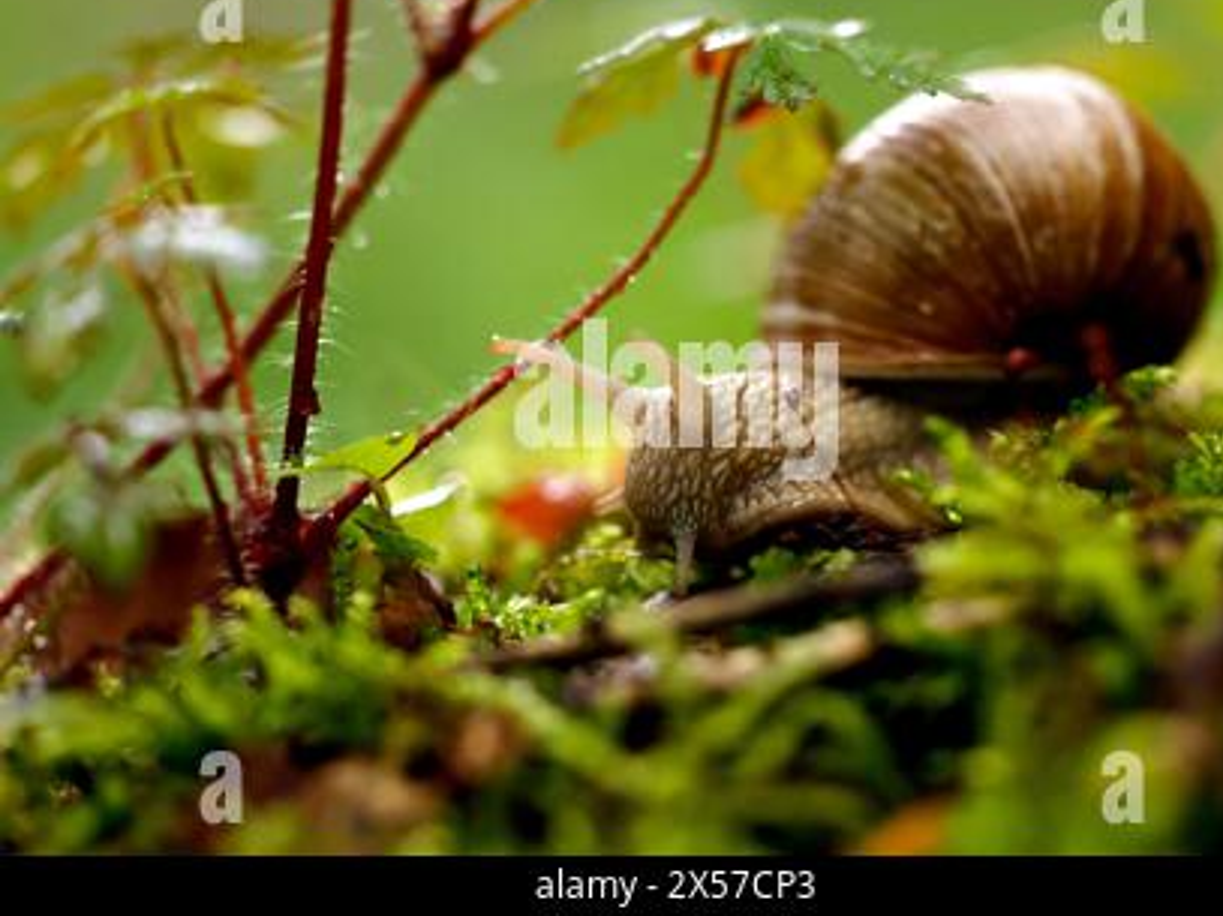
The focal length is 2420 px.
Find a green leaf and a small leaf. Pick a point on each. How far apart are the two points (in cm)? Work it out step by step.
Green leaf: at (848, 46), depth: about 21.8 cm
Small leaf: at (169, 103), depth: about 23.0 cm
Offset in the image plane: about 6.4 cm
Depth offset = 23.0 - 21.8 = 1.2 cm
Total distance = sqrt(offset in the image plane^2 + depth offset^2) = sqrt(6.4^2 + 1.2^2) = 6.5 cm
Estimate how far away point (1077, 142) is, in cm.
27.6
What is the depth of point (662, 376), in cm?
26.2
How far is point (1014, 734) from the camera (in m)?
0.169
